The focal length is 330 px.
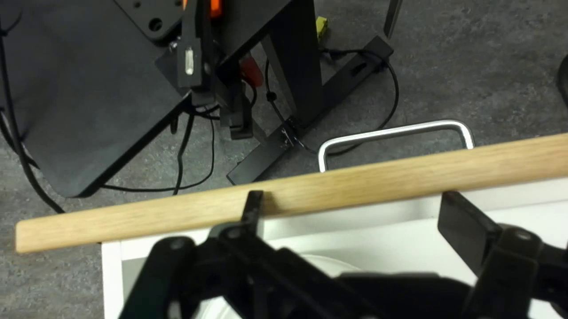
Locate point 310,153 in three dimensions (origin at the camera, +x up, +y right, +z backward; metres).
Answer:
(0.021, 0.079, -1.018)

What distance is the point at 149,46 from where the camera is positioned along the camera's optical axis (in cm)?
26.8

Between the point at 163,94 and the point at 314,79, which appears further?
the point at 314,79

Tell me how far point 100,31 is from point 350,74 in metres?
0.798

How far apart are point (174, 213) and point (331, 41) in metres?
1.009

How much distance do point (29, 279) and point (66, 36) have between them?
3.881 ft

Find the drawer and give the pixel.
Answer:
(355, 235)

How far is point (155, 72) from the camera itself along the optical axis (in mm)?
264

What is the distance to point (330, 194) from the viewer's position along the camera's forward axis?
0.155 meters

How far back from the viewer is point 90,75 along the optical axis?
0.272 m

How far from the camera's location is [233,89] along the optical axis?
11.52 inches

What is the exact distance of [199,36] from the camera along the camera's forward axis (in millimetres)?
220

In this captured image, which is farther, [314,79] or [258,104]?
[258,104]

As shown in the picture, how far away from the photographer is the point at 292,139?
95.9 centimetres

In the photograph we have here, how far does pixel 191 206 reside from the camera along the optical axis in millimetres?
164

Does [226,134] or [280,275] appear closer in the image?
[280,275]

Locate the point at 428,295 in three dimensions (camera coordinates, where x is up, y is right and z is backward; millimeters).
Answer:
(-37, 39, -89)

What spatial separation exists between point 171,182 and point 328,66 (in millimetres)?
637

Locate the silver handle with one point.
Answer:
[394, 131]
